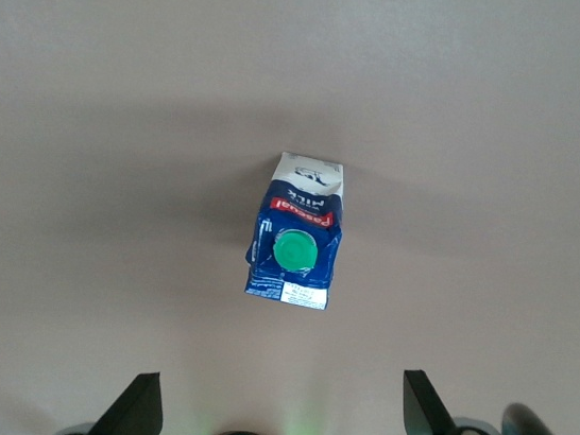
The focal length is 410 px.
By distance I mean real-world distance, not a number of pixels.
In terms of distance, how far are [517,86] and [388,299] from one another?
1.009 ft

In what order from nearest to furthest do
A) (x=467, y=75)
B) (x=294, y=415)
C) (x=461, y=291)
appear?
1. (x=467, y=75)
2. (x=461, y=291)
3. (x=294, y=415)

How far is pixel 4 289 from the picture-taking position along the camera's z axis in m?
0.59

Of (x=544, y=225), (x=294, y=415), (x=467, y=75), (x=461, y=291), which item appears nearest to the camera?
(x=467, y=75)

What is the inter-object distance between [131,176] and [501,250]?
1.591 ft

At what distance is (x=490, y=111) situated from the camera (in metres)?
0.47

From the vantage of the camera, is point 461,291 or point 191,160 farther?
point 461,291

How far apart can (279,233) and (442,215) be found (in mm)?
275

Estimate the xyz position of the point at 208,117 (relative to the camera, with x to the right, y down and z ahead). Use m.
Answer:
(-0.095, -0.118, 0.491)

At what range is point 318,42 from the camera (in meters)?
0.45

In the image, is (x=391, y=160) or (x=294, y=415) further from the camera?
(x=294, y=415)

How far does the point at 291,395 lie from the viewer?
24.78 inches

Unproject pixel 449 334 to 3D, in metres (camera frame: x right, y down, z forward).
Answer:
(0.229, 0.168, 0.572)

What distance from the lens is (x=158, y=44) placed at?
1.532ft

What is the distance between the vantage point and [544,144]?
18.61 inches

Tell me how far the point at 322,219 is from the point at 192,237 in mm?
251

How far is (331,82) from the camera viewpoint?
46.7cm

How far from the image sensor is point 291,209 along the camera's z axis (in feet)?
1.13

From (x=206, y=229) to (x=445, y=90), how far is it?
1.105ft

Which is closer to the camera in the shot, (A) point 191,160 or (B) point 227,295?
(A) point 191,160

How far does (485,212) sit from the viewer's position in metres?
0.51

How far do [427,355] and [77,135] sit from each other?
1.823ft

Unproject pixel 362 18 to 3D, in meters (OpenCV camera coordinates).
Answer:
(0.078, -0.214, 0.442)
